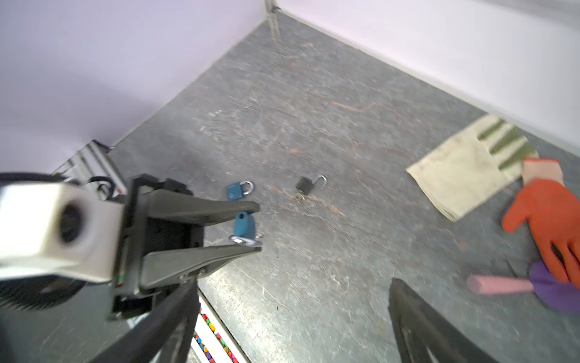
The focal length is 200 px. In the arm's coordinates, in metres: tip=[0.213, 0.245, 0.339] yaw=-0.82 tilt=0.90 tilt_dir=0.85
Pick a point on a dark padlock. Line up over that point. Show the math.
Dark padlock: at (306, 184)
Where the gripper would land: (312, 278)
Error right in the picture: about -0.006 m
Error up in the picture: about 0.179 m
Picture right, in the arm's axes = (cos(yaw), sin(yaw)) = (cos(-0.82), sin(-0.82)) = (0.682, -0.731)
Picture up, in the arm's axes = (-sin(yaw), cos(yaw)) = (0.731, 0.682)
Move = error right * picture right + error up * picture up = -0.006 * (0.682, -0.731) + 0.179 * (0.731, 0.682) = (0.127, 0.126) m
New position = tip + move = (0.213, 0.245) + (0.127, 0.126) = (0.340, 0.371) m
Distance to move = sqrt(0.127^2 + 0.126^2) = 0.179 m
Lined up to begin with (within 0.02 m)? 0.179 >= 0.02, so no
